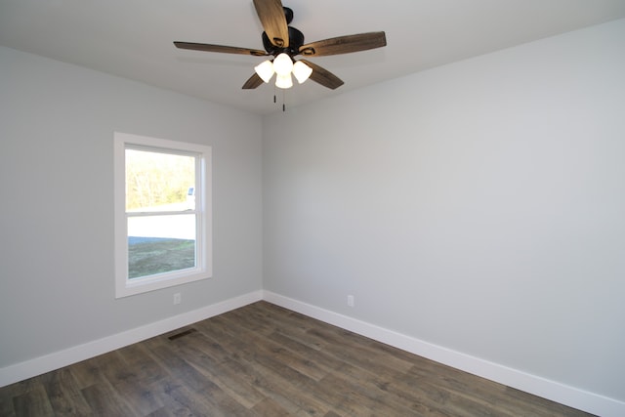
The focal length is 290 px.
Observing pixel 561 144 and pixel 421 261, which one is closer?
pixel 561 144

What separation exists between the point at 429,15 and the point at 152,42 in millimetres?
2002

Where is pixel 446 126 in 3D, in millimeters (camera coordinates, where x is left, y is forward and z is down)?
(-1196, 2590, -731)

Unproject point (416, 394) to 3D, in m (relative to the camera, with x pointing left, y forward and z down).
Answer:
(-0.80, 2.23, 1.42)

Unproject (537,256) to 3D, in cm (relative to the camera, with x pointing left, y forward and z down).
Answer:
(-170, 220, 36)

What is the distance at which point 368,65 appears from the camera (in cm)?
258

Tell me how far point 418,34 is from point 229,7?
1.31 m

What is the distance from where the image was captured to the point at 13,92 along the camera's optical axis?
7.62 ft

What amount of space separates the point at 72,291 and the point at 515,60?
13.8 ft

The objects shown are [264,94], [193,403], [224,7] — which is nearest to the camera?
[224,7]

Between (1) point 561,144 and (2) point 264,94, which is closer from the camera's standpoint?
(1) point 561,144

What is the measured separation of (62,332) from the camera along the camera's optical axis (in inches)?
101

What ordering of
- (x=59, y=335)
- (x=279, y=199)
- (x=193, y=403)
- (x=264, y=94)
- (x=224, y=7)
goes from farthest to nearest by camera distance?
(x=279, y=199), (x=264, y=94), (x=59, y=335), (x=193, y=403), (x=224, y=7)

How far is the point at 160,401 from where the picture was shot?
7.07 feet

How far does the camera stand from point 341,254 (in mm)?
3363

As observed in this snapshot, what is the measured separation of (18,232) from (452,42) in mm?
3745

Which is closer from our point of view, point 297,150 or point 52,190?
point 52,190

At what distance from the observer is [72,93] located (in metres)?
2.60

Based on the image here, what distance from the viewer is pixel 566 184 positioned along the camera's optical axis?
81.7 inches

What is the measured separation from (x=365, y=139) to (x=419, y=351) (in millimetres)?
2175

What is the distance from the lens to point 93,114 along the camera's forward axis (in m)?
2.71

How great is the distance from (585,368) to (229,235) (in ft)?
11.8

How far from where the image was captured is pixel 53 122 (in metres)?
2.51
